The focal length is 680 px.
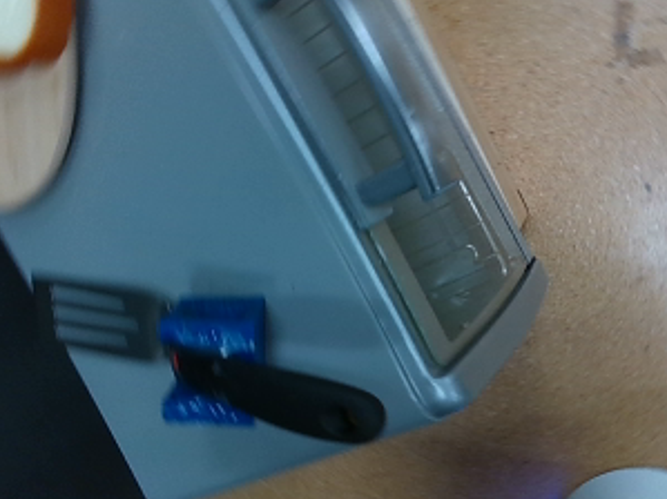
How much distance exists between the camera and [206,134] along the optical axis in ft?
1.039

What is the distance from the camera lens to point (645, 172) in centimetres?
48.4

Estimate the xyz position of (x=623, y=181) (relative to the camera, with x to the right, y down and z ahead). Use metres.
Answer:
(0.208, -0.049, 0.490)

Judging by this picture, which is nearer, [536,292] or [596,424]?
[536,292]

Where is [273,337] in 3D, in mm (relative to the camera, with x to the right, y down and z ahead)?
(-29, 43, 332)

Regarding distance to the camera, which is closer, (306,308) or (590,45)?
(306,308)

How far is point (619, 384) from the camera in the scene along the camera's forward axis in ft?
1.718

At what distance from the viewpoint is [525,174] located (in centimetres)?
51.2

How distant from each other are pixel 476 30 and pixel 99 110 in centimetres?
29.0

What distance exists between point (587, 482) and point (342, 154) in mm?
385

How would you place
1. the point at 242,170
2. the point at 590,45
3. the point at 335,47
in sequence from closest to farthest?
the point at 242,170 < the point at 335,47 < the point at 590,45

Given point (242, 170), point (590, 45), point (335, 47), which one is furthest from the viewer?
point (590, 45)

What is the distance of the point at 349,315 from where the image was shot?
31.6 centimetres

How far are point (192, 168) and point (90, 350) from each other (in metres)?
0.124

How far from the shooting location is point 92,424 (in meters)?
0.624

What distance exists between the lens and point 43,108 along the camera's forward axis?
328 millimetres

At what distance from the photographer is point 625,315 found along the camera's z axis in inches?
20.09

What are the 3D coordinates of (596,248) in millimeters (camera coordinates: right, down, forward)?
(195, -1, 507)

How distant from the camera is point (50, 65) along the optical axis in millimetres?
321

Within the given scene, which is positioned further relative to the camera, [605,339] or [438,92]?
[605,339]

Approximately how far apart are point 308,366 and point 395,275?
0.063 metres

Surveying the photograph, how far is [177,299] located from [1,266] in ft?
0.880
